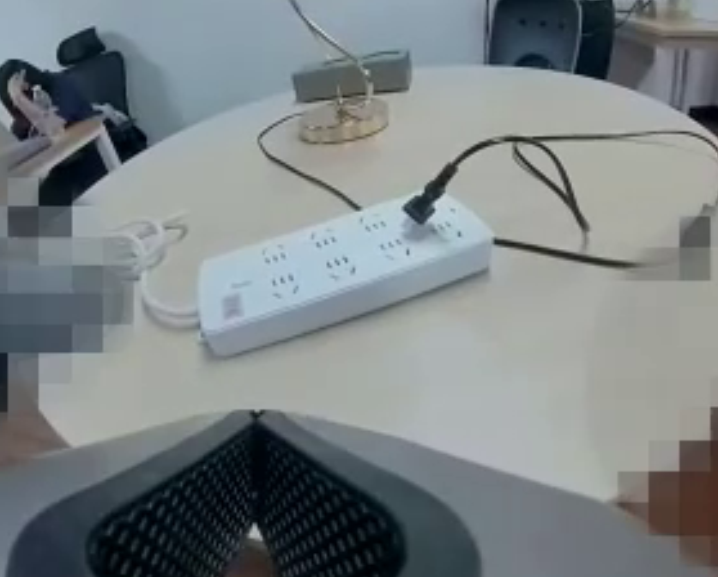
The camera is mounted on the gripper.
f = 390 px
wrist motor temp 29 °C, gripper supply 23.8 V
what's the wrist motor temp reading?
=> 29 °C
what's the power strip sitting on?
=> a pale tabletop
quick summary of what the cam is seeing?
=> A white power strip with a black plug in it sits on a pale table, with cables and a gold-based object behind it.
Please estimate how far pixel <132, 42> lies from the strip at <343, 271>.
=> ~220.7 centimetres
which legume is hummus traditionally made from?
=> chickpeas
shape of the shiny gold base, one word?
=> round
